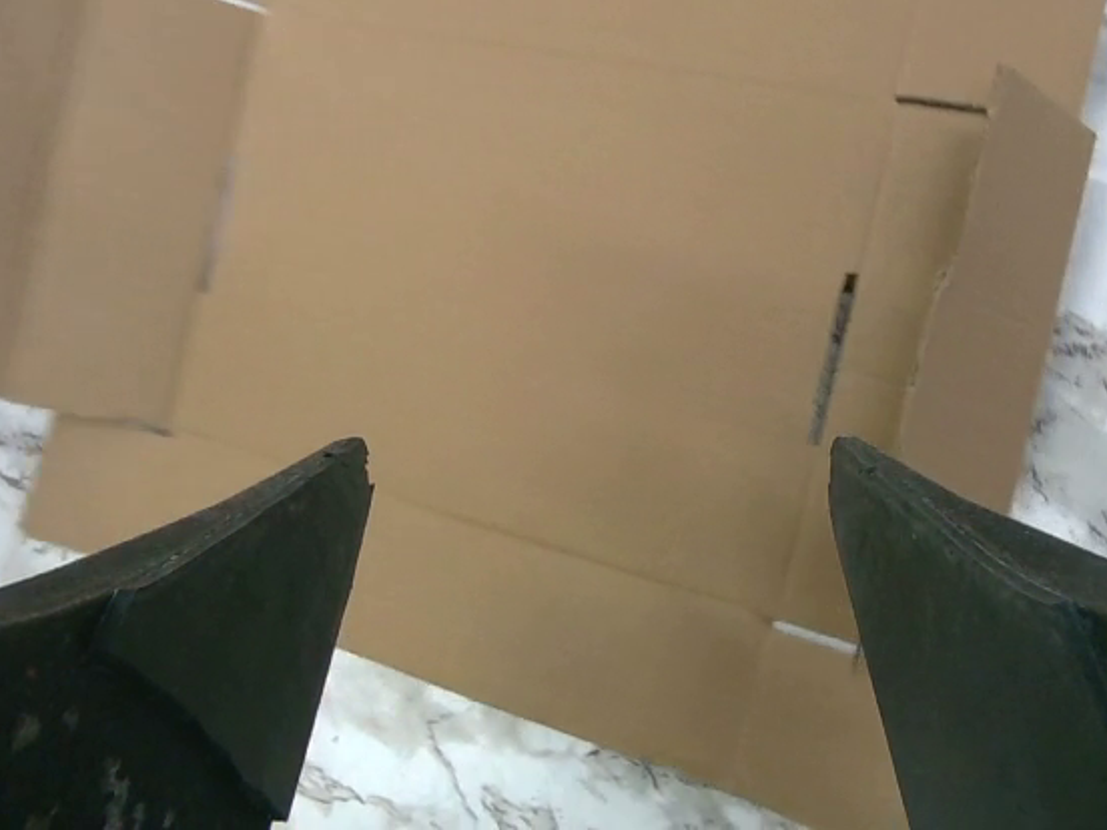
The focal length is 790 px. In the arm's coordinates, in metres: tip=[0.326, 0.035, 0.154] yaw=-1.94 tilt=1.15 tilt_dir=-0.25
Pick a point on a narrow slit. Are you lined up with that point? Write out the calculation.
Narrow slit: pixel (849, 279)
Where the gripper would land if lowered vertically: (718, 508)
Gap right in the image ≈ 0.051 m
Gap up in the image ≈ 0.076 m
Image right, in the arm's axes = (cos(yaw), sin(yaw)) = (cos(-1.94), sin(-1.94)) = (-0.361, -0.933)
Image up, in the arm's axes = (-sin(yaw), cos(yaw)) = (0.933, -0.361)
Move = gap right × image right + gap up × image up = 0.051 × (-0.361, -0.933) + 0.076 × (0.933, -0.361) = (0.052, -0.075) m
Target = tip + move = (0.326, 0.035) + (0.052, -0.075) = (0.378, -0.040) m
Length of the move = √(0.052² + (-0.075)²) = 0.091 m
Lined up (within 0.02 m)? 0.091 ≥ 0.02, so no
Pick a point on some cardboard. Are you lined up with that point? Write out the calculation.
Cardboard: pixel (594, 137)
Where the gripper would land if lowered vertically: (718, 508)
Gap right in the image ≈ -0.036 m
Gap up in the image ≈ 0.138 m
Image right, in the arm's axes = (cos(yaw), sin(yaw)) = (cos(-1.94), sin(-1.94)) = (-0.361, -0.933)
Image up, in the arm's axes = (-sin(yaw), cos(yaw)) = (0.933, -0.361)
Move = gap right × image right + gap up × image up = -0.036 × (-0.361, -0.933) + 0.138 × (0.933, -0.361) = (0.142, -0.016) m
Target = tip + move = (0.326, 0.035) + (0.142, -0.016) = (0.468, 0.019) m
Length of the move = √(0.142² + (-0.016)²) = 0.143 m
Lined up (within 0.02 m)? 0.143 ≥ 0.02, so no
